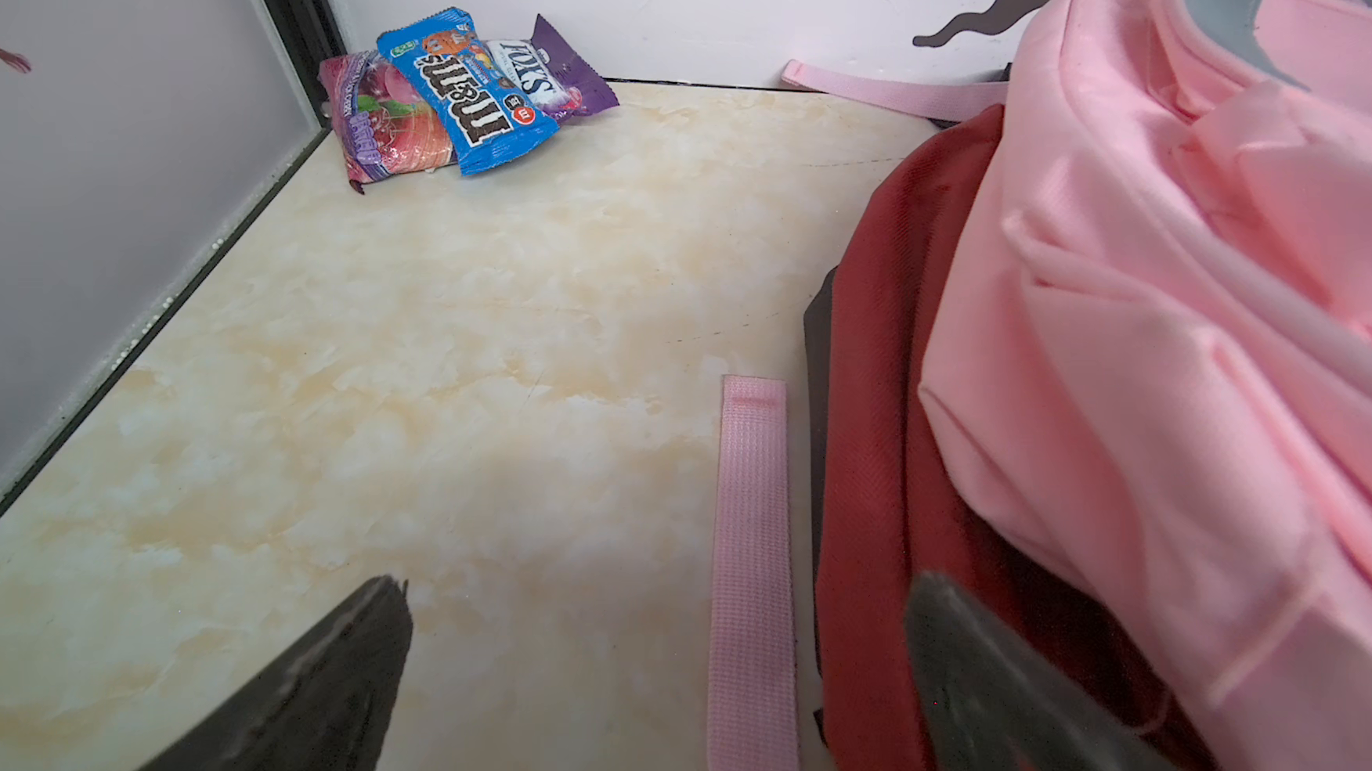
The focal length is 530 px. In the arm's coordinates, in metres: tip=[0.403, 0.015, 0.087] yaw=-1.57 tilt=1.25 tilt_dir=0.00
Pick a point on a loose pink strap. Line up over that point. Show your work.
Loose pink strap: pixel (750, 575)
Where the gripper would land: (642, 709)
Gap right in the picture ≈ 0.035 m
Gap up in the picture ≈ 0.034 m
Picture right, in the arm's axes = (cos(yaw), sin(yaw)) = (cos(-1.57), sin(-1.57)) = (0.001, -1.000)
Picture up, in the arm's axes = (-sin(yaw), cos(yaw)) = (1.000, 0.001)
Move = gap right × picture right + gap up × picture up = 0.035 × (0.001, -1.000) + 0.034 × (1.000, 0.001) = (0.034, -0.035) m
Goal = tip + move = (0.403, 0.015) + (0.034, -0.035) = (0.437, -0.020) m
Length of the move = √(0.034² + (-0.035)²) = 0.049 m
Lined up before moving (within 0.02 m)? 0.049 ≥ 0.02, so no
